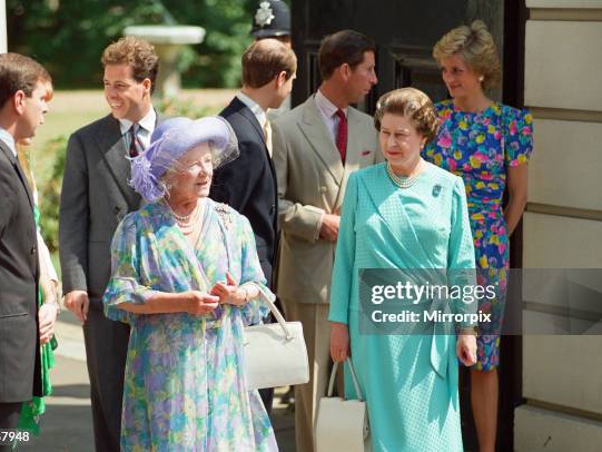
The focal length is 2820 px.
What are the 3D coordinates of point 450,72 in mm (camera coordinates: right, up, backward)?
(697, 715, -13165)

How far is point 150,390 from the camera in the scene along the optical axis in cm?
1023

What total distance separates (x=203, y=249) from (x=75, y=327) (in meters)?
10.5

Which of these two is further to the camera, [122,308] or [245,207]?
[245,207]

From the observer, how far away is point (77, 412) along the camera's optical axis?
1620 cm

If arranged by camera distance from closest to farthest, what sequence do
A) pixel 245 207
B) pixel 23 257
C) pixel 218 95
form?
1. pixel 23 257
2. pixel 245 207
3. pixel 218 95

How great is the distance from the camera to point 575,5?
1321cm

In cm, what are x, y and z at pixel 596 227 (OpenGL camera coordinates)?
(141, -1, -1338)

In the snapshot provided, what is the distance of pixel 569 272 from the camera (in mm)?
13619

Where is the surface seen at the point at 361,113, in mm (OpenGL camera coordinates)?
(293, 551, -13743)

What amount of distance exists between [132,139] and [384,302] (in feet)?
5.92

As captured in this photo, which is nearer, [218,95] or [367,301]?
[367,301]

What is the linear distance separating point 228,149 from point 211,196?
1.85m

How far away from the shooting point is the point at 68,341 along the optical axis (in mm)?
19732

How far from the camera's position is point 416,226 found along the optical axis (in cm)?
1105

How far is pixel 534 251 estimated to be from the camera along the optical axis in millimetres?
13892

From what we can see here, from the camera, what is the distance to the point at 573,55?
13330mm

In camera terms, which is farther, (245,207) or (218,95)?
(218,95)

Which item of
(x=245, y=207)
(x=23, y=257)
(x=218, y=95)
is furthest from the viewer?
(x=218, y=95)

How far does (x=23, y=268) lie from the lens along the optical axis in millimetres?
10108

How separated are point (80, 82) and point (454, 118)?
179 feet

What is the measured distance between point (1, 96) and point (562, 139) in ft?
13.4

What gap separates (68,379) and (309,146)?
475 centimetres
